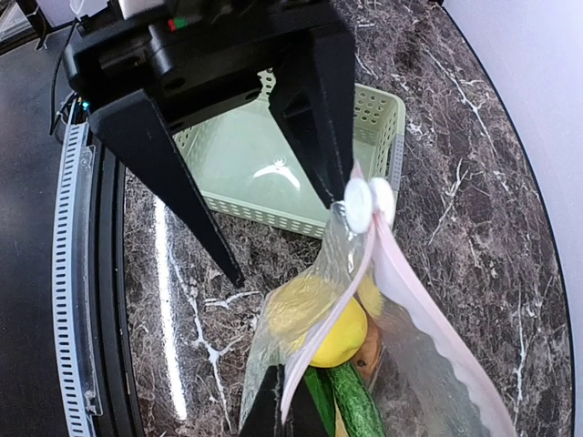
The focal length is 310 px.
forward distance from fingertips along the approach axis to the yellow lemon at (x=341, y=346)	0.08 meters
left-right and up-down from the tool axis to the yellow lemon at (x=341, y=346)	right: 0.04 meters; down: 0.08 meters
